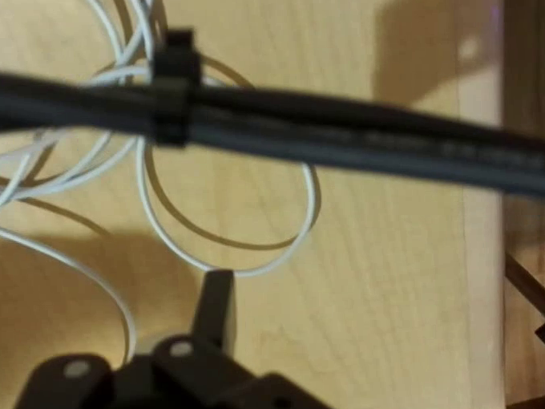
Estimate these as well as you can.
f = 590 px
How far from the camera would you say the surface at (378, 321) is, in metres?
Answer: ~0.299 metres
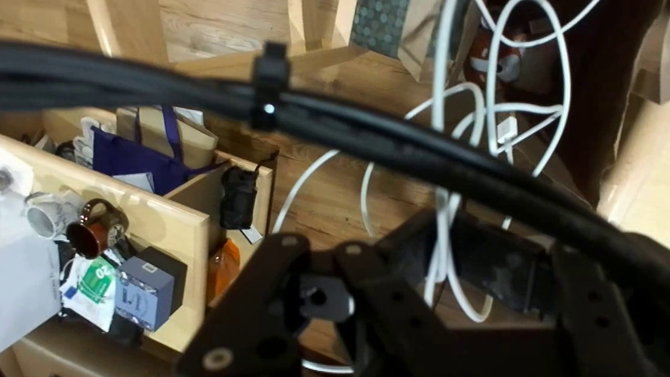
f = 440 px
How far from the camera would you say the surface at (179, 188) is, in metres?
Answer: ~1.239 metres
